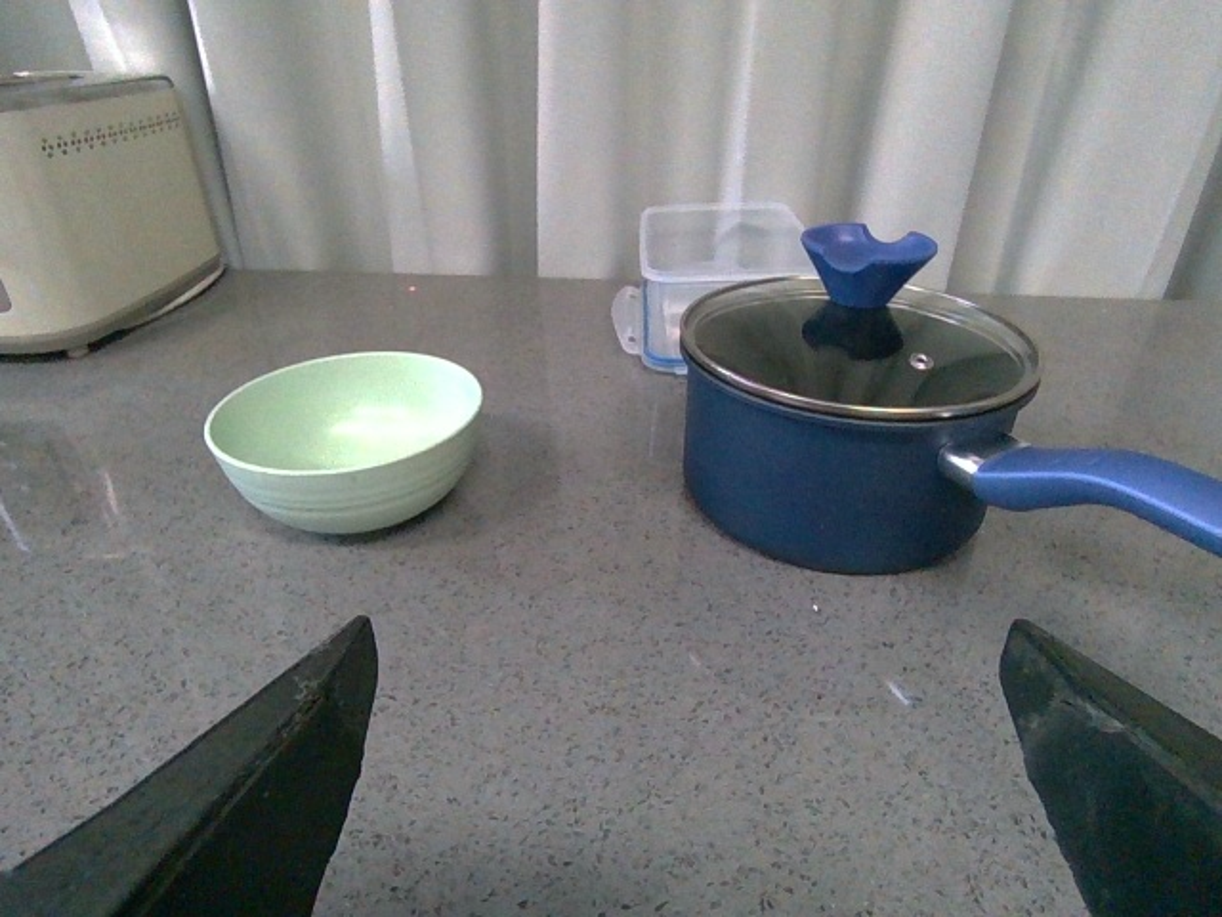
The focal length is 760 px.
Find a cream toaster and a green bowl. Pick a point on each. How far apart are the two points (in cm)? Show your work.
Cream toaster: at (107, 234), depth ≈ 58.7 cm
Green bowl: at (346, 444), depth ≈ 43.4 cm
Difference in the image plane ≈ 29.4 cm
Depth difference = 58.7 - 43.4 = 15.3 cm
Straight-line distance = √(difference in the image plane² + depth difference²) = √(29.4² + 15.3²) = 33.1 cm
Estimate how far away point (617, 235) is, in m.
0.718
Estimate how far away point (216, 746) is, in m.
0.073
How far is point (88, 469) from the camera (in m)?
0.438
